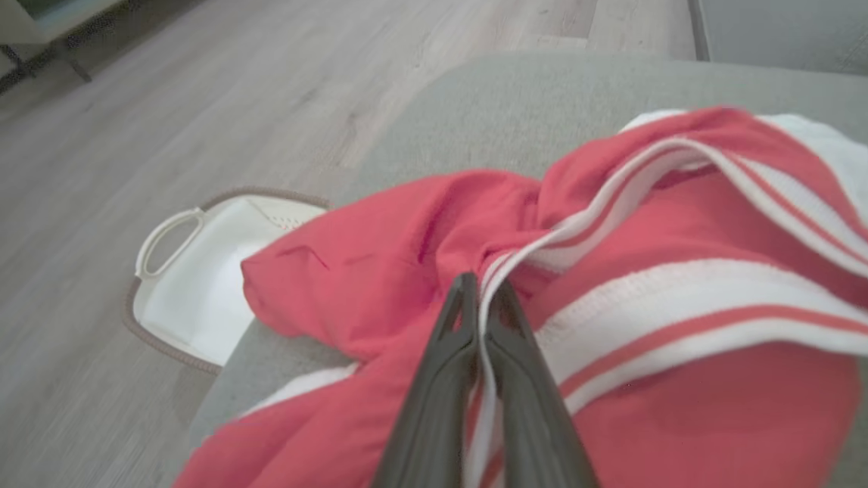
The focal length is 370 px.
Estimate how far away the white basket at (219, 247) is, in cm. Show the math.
True size ≈ 23.6 cm
Edges: (155, 348), (258, 188)
Size in pixels = √((258 - 155)² + (348 - 188)²) = 190 px
Distance from the camera = focal length × true size / size in pixels = 370 × 23.6 / 190 = 46.0 cm
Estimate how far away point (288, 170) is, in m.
0.771
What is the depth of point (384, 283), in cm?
12.8
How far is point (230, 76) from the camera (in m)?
1.008
